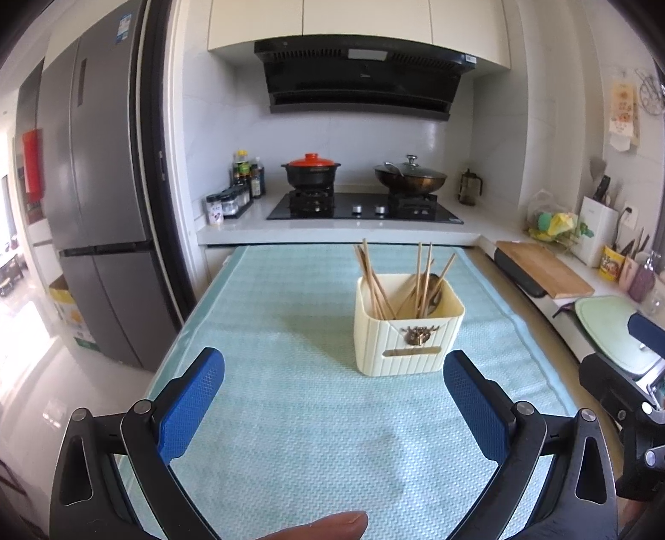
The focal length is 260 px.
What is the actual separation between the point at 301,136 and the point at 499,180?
3.234 ft

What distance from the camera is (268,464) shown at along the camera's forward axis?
270 millimetres

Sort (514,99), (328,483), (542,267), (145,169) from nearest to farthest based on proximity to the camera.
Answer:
(328,483)
(542,267)
(145,169)
(514,99)

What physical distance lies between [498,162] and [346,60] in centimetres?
81.7

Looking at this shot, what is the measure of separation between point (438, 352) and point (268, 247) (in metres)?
0.638

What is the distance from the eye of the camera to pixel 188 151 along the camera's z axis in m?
0.738

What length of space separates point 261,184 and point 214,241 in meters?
0.510

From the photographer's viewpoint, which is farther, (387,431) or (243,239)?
(243,239)

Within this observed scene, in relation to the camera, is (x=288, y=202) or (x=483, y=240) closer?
(x=483, y=240)

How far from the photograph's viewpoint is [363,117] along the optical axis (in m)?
1.166

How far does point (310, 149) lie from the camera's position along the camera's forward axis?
4.083 ft

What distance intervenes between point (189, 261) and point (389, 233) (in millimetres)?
695

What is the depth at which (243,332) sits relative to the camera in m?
0.502

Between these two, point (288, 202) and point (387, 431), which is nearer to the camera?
point (387, 431)

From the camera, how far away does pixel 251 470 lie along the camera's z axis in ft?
0.846

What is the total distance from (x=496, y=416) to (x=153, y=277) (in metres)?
1.095

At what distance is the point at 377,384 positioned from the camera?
395 millimetres

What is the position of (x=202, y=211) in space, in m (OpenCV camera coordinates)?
(-0.489, -0.224, 0.889)

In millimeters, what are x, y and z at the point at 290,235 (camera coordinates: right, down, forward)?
(-137, -113, 855)

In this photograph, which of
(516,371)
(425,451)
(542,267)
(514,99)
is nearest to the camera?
(425,451)

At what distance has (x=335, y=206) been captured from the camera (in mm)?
1088

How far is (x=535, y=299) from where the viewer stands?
53.6 centimetres

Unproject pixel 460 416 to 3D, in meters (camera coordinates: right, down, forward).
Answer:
(0.199, 0.224, 0.325)
